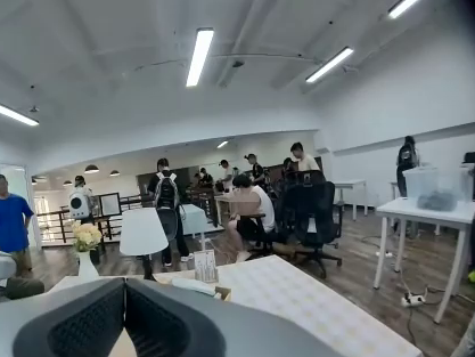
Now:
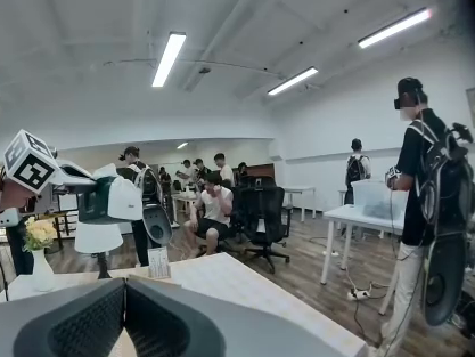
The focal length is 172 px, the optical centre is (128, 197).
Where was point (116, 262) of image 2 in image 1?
[160, 266]
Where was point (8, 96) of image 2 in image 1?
[47, 110]
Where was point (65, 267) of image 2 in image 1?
[108, 270]
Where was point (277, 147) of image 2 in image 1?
[323, 138]
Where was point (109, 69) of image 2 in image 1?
[141, 73]
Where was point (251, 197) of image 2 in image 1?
[299, 195]
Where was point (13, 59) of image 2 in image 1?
[48, 75]
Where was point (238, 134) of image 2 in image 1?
[280, 127]
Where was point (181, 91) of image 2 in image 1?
[216, 88]
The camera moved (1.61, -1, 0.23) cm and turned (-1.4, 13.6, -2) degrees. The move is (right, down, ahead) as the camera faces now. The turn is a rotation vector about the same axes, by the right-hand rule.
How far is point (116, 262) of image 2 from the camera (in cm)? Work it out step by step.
Match in image 1: (160, 266)
Lens distortion: small
With the camera's turn undone = (160, 266) rotated by (1.4, -13.6, 2) degrees = (116, 261)
Parallax in y = 261 - 262 = -1 px, too small to triangulate
Depth by eye: about 256.3 cm
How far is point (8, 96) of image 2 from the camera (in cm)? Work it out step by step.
Match in image 1: (47, 110)
Lens distortion: too large to triangulate
Depth by eye: about 329.2 cm
